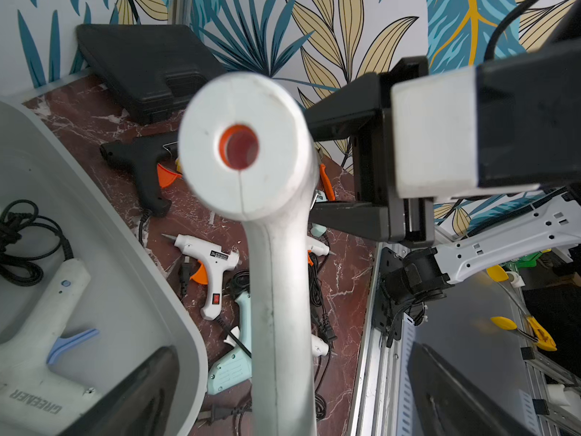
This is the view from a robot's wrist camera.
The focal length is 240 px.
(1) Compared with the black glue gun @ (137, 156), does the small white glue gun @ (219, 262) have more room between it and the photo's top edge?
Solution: yes
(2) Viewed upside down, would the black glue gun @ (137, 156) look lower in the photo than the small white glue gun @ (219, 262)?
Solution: yes
